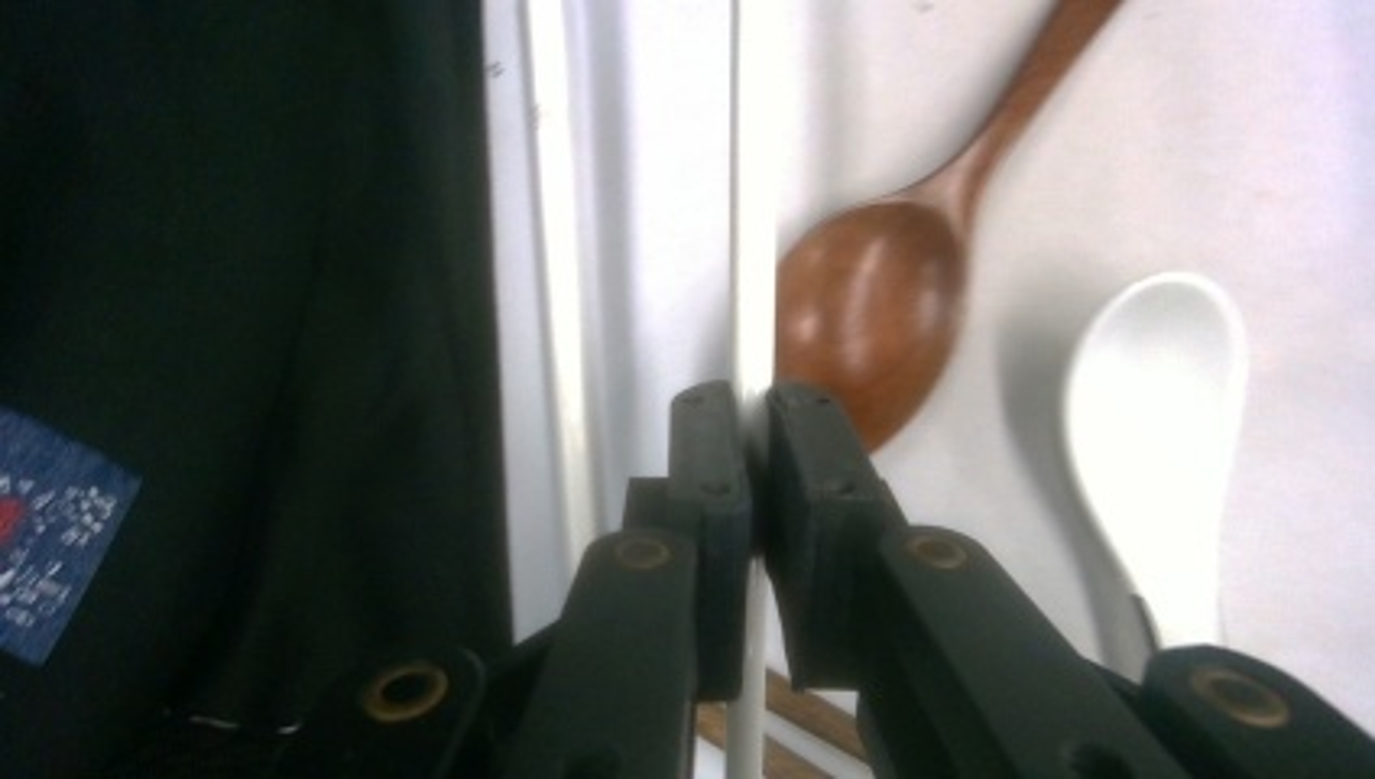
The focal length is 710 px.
Looking from the camera, should the label 'the wooden spoon at (877, 267) is on the left of the white spoon at (1159, 368)' be rejected? Answer: No.
If the wooden spoon at (877, 267) were exchanged with the white spoon at (1159, 368), would the wooden spoon at (877, 267) have to travel leftward in the camera's view? Answer: No.
